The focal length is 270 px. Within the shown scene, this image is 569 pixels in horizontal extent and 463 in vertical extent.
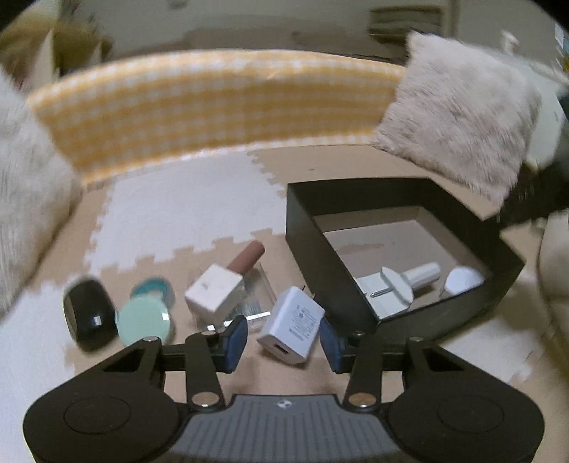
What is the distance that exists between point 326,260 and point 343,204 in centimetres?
12.5

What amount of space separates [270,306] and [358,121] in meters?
0.540

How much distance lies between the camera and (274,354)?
0.186 m

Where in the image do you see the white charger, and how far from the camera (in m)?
(291, 326), 0.179 m

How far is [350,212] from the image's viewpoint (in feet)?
0.987

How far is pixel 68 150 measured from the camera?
35.6 cm

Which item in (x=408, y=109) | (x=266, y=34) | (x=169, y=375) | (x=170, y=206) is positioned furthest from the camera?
(x=266, y=34)

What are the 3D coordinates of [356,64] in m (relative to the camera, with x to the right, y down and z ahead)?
(0.158, -0.425, 0.448)

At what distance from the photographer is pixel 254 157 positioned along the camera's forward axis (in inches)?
19.61

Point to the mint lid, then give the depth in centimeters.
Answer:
(144, 320), 18.7 centimeters

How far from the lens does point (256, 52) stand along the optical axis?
39.0 centimetres

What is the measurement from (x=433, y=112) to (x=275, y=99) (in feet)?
1.115

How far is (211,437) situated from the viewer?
0.153ft

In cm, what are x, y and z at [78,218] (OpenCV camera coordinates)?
(-33.7, -6.7, 33.7)

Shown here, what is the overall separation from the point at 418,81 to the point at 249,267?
0.579m

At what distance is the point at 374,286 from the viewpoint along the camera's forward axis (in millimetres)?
223

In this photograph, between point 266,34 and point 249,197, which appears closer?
point 249,197

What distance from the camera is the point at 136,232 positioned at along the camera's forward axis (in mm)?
310

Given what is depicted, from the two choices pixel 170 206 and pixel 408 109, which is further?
pixel 408 109
